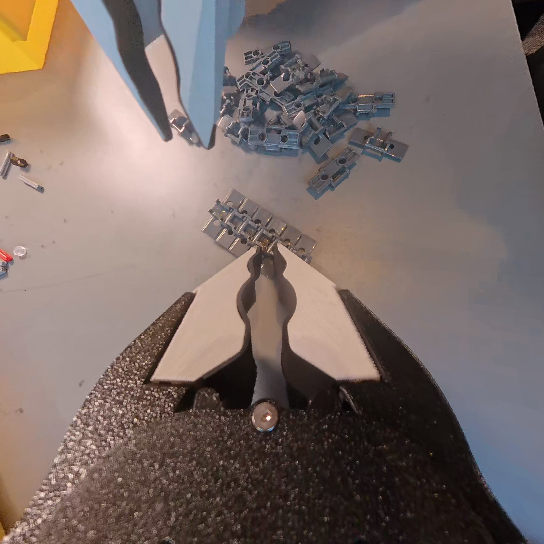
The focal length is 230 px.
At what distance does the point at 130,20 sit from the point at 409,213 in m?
0.18

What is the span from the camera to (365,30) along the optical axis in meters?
0.18

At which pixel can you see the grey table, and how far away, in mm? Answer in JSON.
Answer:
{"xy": [118, 265], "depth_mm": 175}

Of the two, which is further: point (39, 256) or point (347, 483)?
point (39, 256)

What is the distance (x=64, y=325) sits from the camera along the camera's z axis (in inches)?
6.78

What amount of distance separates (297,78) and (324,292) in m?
0.16

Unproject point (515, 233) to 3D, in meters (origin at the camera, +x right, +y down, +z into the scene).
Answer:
(0.148, -0.024, 0.138)

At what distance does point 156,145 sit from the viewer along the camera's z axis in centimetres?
18.8

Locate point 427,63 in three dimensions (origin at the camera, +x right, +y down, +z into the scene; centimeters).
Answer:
(11.3, -15.0, 16.5)

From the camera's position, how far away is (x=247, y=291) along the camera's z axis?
10.0 cm

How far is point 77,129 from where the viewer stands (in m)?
0.20

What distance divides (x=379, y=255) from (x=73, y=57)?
13.05 inches

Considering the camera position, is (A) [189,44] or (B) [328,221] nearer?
(A) [189,44]

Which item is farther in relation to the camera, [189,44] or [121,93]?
[121,93]

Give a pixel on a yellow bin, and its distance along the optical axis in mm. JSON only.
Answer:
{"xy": [17, 35], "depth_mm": 186}

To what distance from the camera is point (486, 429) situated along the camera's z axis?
0.12 metres

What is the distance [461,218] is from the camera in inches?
5.68

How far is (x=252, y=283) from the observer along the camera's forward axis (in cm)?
10.4

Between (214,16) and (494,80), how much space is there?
18.9 centimetres
